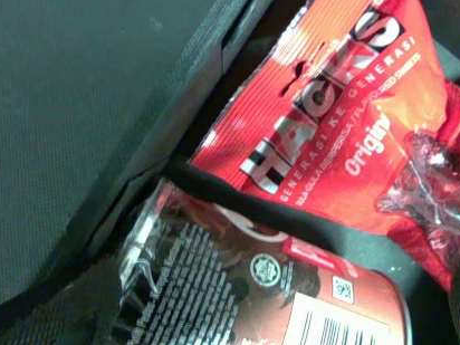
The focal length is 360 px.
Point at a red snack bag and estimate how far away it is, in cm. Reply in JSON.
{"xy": [344, 90], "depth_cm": 13.8}
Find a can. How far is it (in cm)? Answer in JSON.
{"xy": [230, 285], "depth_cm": 10.8}
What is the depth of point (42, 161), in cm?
8.9
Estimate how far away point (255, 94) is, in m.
0.137
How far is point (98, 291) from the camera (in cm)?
8.8
